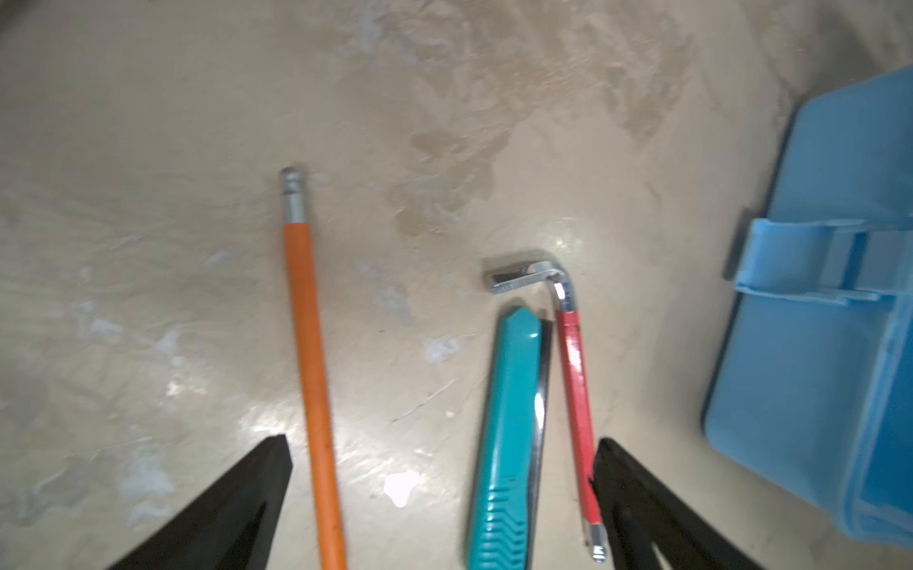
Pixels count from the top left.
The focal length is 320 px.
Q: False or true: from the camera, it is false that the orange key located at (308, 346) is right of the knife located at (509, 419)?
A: True.
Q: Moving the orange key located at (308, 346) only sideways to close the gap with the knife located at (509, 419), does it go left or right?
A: Right.
